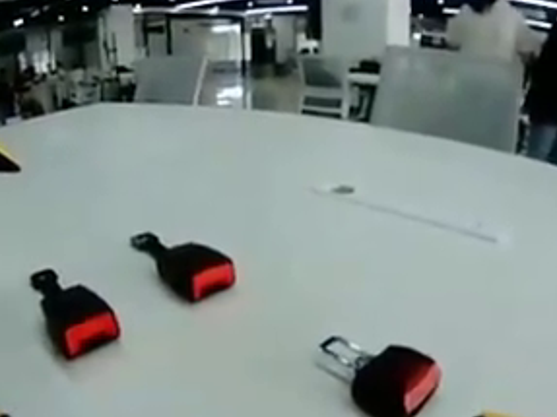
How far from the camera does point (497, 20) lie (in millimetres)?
1998

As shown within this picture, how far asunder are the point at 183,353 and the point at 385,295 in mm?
191

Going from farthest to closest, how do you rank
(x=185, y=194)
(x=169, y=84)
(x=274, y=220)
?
(x=169, y=84), (x=185, y=194), (x=274, y=220)

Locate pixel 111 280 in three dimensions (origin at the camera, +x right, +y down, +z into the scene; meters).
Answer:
(-0.163, 0.070, 0.375)

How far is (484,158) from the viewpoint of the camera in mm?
901

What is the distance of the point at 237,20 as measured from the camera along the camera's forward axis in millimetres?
5999

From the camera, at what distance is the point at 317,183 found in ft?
2.179

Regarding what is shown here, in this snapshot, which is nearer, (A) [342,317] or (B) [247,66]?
(A) [342,317]

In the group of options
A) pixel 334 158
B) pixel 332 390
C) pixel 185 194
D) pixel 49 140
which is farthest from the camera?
pixel 49 140

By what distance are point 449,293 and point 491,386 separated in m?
0.127

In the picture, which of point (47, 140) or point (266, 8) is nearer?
point (47, 140)

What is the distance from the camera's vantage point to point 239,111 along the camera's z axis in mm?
1368

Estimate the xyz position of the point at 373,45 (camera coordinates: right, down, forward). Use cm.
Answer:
(117.8, -195.6, 459.5)

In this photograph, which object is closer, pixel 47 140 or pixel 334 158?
pixel 334 158

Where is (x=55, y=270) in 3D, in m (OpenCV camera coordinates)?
(-0.235, 0.063, 0.386)

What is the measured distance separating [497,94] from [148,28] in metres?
6.135

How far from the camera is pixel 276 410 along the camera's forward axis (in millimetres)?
240

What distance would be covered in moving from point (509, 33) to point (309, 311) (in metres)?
2.402

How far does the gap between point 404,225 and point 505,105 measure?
715 millimetres

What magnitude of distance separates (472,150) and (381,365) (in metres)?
0.869

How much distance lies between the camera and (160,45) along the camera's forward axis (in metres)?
5.997

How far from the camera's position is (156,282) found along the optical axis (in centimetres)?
37.9

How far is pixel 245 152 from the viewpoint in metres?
0.849
